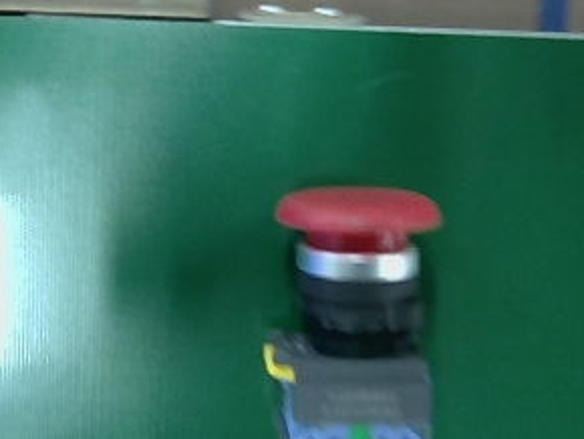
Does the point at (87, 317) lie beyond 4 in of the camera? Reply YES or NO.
YES
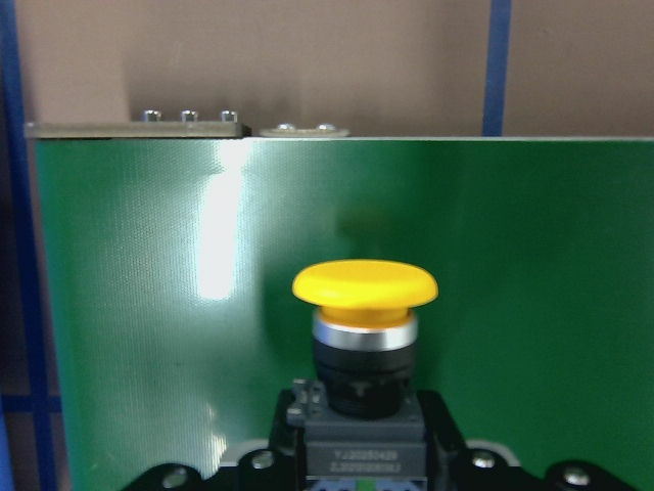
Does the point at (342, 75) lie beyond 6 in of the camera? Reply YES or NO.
YES
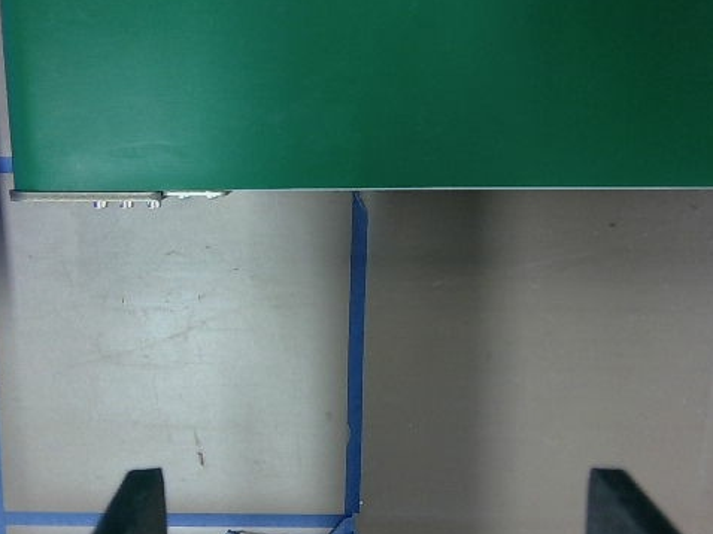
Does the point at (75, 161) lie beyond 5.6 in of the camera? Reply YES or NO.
YES
